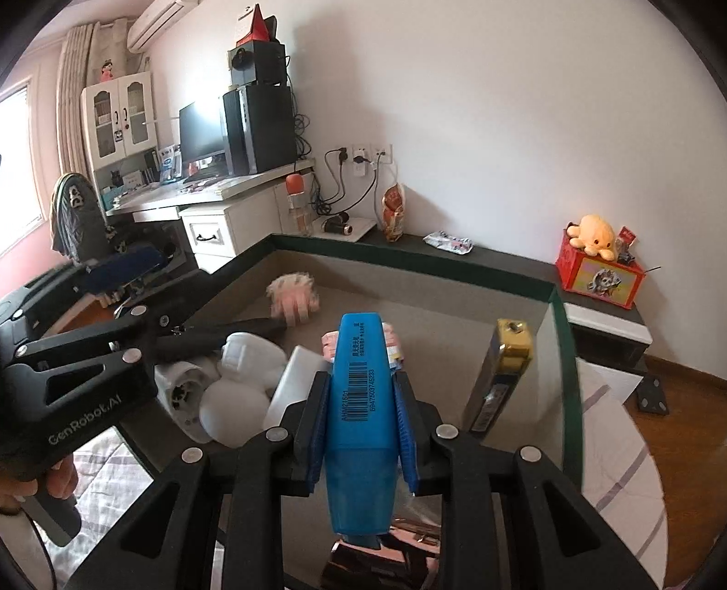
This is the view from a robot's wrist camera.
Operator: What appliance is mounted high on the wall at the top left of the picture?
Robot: An air conditioner
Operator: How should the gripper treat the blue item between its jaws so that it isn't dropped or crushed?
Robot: Hold it firmly but gently
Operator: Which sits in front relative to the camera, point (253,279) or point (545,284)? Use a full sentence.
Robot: Looking at point (253,279) and point (545,284), what sits nearer the lens is point (545,284).
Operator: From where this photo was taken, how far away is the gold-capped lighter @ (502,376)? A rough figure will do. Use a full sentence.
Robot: In camera coordinates, the gold-capped lighter @ (502,376) has a depth of 11 cm.
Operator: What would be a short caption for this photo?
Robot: Gripper holding a blue item over a box
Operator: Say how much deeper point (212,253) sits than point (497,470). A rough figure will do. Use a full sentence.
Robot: In this image, point (212,253) is behind point (497,470) by roughly 91 cm.
